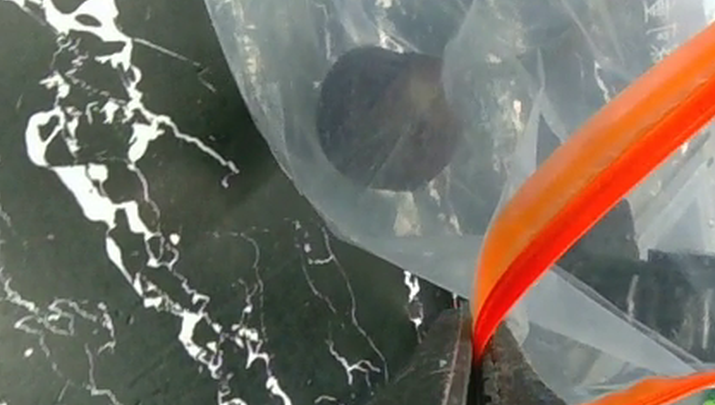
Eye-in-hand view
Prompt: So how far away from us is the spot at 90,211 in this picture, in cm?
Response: 31.5

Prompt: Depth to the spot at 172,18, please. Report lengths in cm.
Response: 33.5

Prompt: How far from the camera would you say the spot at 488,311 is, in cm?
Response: 12.1

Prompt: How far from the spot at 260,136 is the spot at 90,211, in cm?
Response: 8.8

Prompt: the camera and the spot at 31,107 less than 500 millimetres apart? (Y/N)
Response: Y

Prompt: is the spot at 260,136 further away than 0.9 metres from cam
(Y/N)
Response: N

